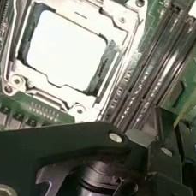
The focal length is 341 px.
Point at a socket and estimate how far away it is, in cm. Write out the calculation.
Pixel: (73, 43)
Opposite edges: (11, 17), (128, 66)
Size in the image = sqrt((128 - 11)**2 + (66 - 17)**2) = 127 px
True size ~ 7.7 cm
Depth = focal length * true size / size in the image = 341 * 7.7 / 127 = 20.7 cm
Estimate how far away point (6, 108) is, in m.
0.245
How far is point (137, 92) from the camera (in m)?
0.229
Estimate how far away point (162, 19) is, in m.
0.201
